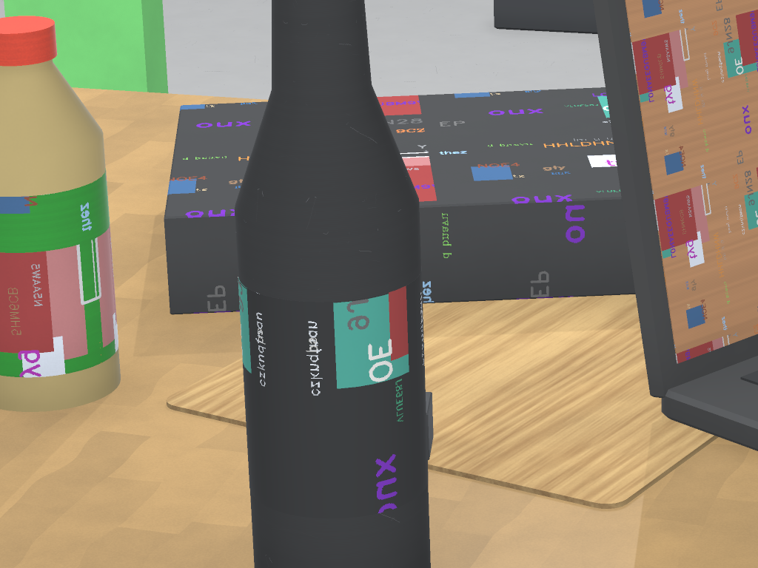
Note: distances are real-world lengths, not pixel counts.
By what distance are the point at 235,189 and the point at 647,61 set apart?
0.800 feet

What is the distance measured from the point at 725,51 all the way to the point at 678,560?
22.7 centimetres

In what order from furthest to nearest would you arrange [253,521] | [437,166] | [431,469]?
[437,166] > [431,469] > [253,521]

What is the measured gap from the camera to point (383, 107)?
1.308 metres

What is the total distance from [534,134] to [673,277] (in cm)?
23.8

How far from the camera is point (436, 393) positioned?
42.02 inches

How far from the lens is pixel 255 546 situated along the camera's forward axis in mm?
889

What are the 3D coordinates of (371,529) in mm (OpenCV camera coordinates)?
(-2, 80, 866)

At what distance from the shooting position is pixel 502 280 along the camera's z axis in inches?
45.90

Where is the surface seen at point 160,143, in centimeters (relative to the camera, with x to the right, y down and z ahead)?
(-11.8, -7.6, 143.4)

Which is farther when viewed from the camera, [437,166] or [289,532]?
[437,166]

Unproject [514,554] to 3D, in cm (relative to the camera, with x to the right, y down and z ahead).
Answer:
(4.7, 9.5, 92.6)

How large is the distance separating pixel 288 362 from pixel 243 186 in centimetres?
5.9

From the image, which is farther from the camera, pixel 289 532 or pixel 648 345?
pixel 648 345

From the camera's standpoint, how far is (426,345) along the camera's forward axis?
44.09 inches

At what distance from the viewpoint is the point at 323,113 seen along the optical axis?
0.830 m

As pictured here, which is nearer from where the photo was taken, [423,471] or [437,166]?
[423,471]

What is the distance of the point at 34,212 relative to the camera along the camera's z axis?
104.1cm

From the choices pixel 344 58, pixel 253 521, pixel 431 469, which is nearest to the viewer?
pixel 344 58

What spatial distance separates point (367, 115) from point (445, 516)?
185 millimetres

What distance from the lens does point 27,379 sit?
1.064 metres

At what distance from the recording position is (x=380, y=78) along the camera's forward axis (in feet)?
13.519

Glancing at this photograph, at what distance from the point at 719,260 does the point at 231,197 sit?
0.789 ft
